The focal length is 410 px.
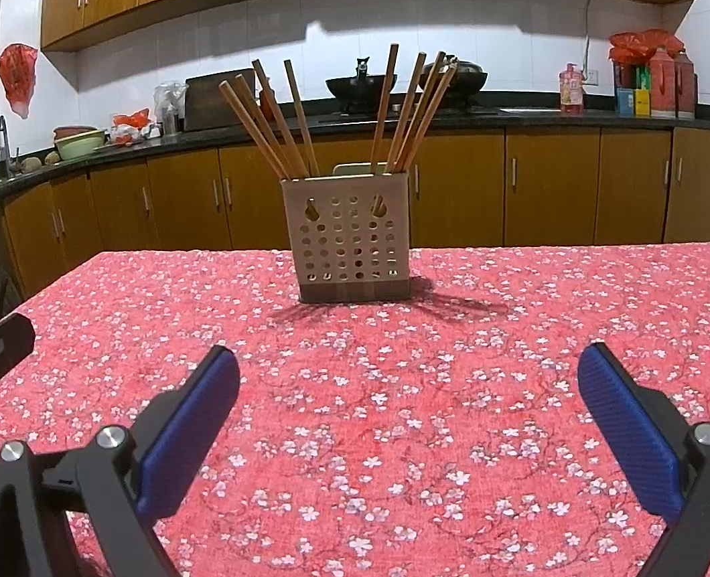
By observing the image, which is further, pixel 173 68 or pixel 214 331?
pixel 173 68

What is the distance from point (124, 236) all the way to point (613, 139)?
2.247 metres

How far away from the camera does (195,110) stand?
1.968 meters

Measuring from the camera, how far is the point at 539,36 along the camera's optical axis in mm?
1673

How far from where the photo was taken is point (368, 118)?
1546mm

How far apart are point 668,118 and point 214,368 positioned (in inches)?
77.94

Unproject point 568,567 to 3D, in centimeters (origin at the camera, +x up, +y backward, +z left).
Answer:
(-15.6, -16.2, -10.5)

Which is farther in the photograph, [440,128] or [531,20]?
[531,20]

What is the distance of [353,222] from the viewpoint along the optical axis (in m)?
0.428

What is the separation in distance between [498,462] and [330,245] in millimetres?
284

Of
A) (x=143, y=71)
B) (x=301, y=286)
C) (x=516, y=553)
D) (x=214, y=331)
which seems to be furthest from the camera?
(x=143, y=71)

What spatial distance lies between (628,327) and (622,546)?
0.828 ft

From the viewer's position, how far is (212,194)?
1632mm

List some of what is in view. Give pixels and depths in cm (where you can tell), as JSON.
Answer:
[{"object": "chopsticks", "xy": [285, 132]}, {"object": "single perforated holder", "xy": [353, 241], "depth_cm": 43.9}]

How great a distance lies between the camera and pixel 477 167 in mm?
1479

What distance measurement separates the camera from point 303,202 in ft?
1.380

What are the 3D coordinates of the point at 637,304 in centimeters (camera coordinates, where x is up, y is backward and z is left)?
(-2.7, -38.6, -31.5)

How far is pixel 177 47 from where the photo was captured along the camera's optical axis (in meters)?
1.889
